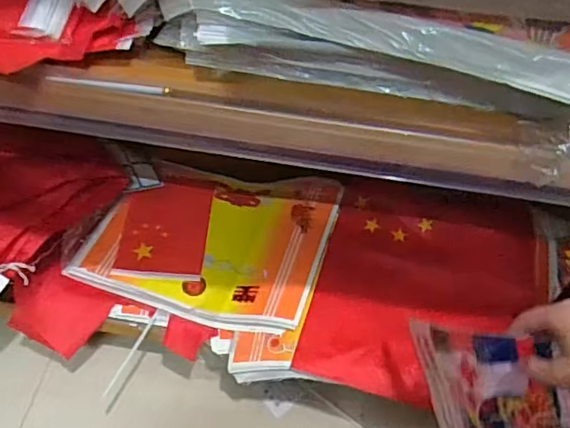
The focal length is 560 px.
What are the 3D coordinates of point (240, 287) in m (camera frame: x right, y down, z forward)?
(-0.065, 0.108, 0.819)

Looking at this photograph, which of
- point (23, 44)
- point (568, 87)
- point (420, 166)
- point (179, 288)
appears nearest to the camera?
point (568, 87)

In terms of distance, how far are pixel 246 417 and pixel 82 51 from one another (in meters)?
0.617

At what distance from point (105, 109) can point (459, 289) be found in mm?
542

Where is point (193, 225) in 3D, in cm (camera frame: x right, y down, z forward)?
(-15.1, 1.9, 91.3)

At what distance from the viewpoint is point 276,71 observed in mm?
494

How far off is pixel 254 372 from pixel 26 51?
48.7 cm

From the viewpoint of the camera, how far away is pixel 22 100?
498 millimetres

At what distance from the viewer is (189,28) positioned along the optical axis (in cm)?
47.5

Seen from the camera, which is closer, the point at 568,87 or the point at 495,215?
the point at 568,87

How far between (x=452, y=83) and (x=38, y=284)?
66.0cm

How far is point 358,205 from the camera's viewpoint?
0.867 metres

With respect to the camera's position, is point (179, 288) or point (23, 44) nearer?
point (23, 44)

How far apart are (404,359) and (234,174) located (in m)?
0.433

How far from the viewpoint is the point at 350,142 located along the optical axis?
1.836 feet

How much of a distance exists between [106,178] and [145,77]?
16.61 inches

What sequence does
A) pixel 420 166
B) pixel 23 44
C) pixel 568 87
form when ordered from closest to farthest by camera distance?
pixel 568 87, pixel 23 44, pixel 420 166

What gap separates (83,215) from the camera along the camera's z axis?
87.1cm

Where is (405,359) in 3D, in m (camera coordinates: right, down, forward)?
(0.157, 0.189, 0.729)

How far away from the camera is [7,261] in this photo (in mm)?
747

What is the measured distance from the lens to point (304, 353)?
2.430 ft

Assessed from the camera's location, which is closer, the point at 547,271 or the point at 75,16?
the point at 75,16

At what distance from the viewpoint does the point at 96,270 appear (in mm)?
848
